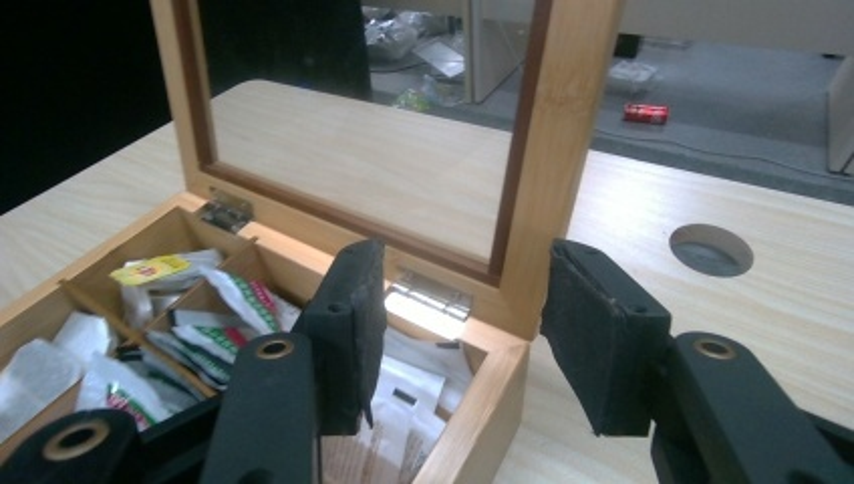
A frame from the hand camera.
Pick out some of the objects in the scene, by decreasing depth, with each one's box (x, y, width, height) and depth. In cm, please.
red soda can: [622, 103, 47, 22]; 154.2 cm
wooden box: [0, 0, 620, 482]; 23.3 cm
tea bag packet: [111, 250, 111, 79]; 22.1 cm
tea bag packet: [201, 268, 99, 67]; 20.2 cm
tea bag packet: [52, 311, 65, 58]; 20.1 cm
tea bag packet: [169, 309, 89, 56]; 19.9 cm
tea bag packet: [0, 339, 83, 103]; 19.3 cm
tea bag packet: [385, 329, 88, 84]; 18.3 cm
tea bag packet: [139, 347, 66, 54]; 18.1 cm
tea bag packet: [77, 355, 94, 77]; 17.6 cm
white paper packet: [399, 413, 46, 71]; 17.6 cm
white paper packet: [373, 355, 72, 60]; 17.6 cm
white paper packet: [322, 401, 89, 83]; 17.5 cm

